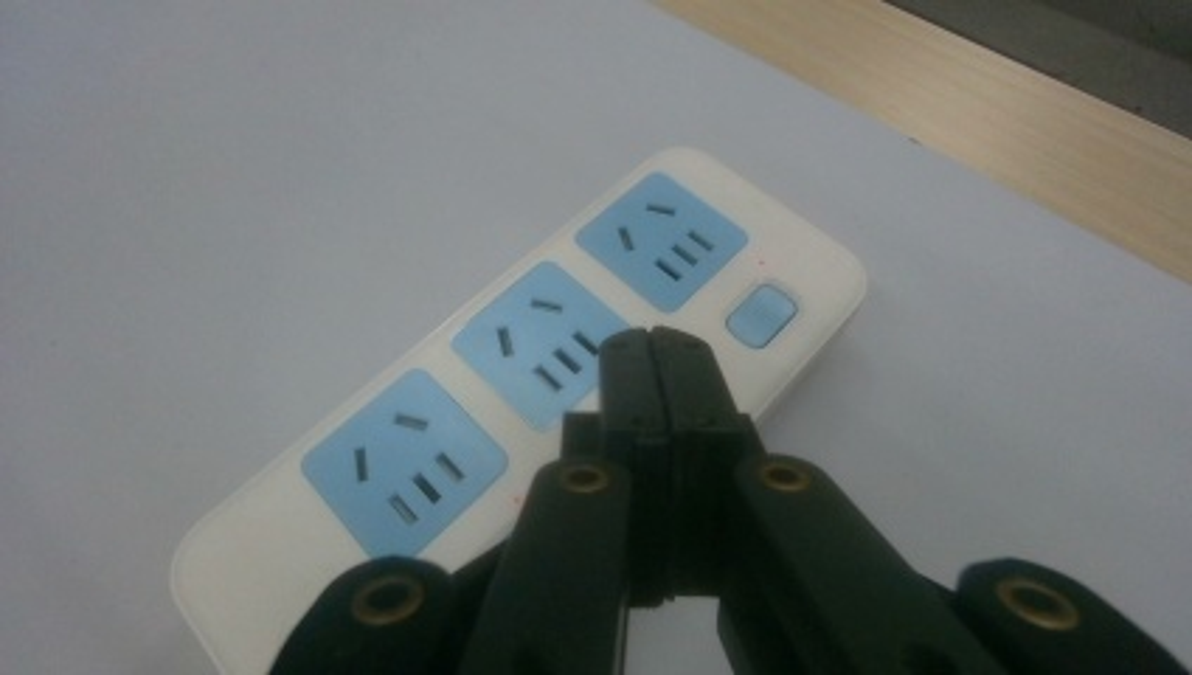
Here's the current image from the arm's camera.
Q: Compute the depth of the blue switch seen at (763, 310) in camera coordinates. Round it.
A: 15 cm
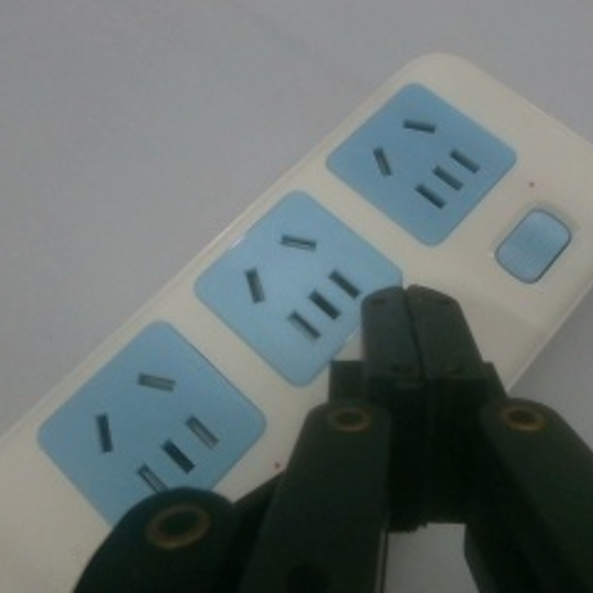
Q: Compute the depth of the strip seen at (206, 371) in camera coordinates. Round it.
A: 11 cm
